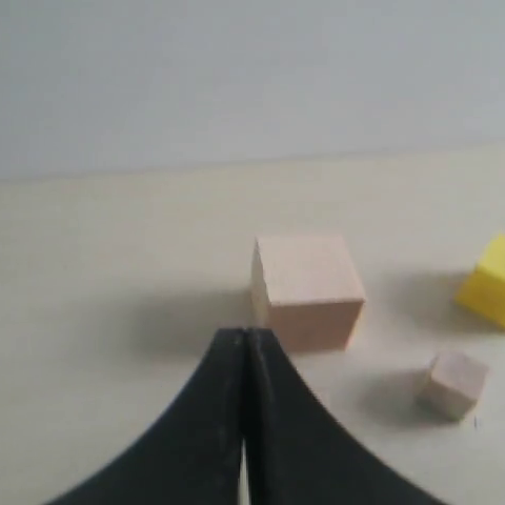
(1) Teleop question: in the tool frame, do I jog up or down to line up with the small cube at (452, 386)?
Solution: down
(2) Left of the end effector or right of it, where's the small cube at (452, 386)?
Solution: right
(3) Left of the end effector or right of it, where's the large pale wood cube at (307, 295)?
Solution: right
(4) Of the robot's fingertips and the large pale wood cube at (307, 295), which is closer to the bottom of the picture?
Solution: the robot's fingertips
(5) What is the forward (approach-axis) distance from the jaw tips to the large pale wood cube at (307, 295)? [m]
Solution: around 0.267 m
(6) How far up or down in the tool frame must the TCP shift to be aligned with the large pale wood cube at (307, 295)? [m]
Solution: down: 0.122 m
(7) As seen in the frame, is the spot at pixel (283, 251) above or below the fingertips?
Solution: above
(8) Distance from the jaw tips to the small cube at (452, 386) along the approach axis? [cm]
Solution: around 23.2 cm
